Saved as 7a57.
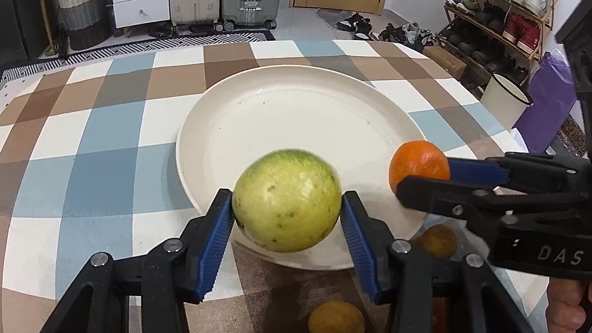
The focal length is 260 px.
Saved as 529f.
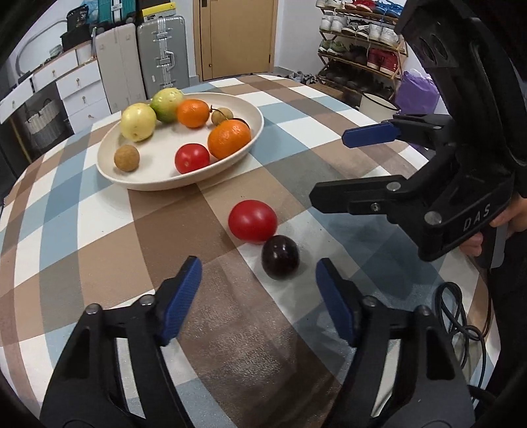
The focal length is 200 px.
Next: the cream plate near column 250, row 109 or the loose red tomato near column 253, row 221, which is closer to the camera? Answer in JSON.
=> {"value": "loose red tomato"}
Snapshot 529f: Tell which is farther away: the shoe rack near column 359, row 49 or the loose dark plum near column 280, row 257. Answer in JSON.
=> {"value": "shoe rack"}
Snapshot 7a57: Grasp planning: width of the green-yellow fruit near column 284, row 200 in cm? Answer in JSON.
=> {"value_cm": 4.9}
